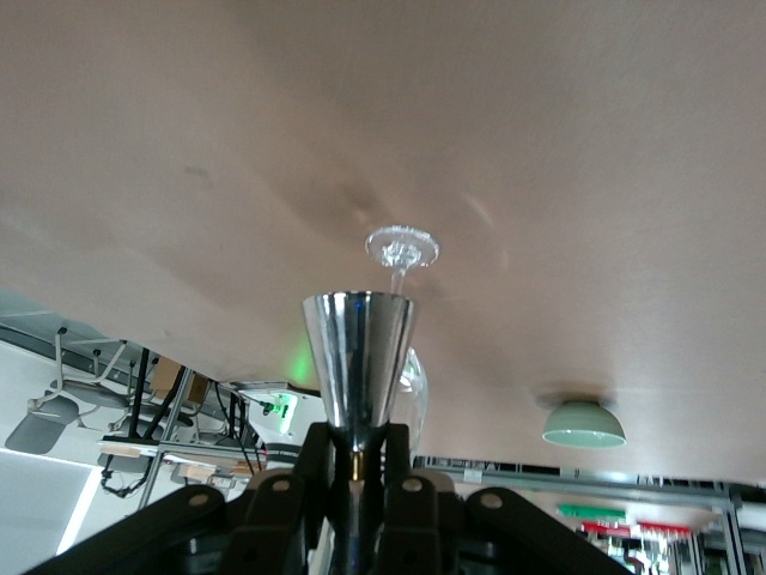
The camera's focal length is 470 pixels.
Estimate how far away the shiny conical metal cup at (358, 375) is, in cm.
14.4
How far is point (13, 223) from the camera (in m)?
0.500
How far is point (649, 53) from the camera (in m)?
0.242
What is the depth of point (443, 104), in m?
0.290
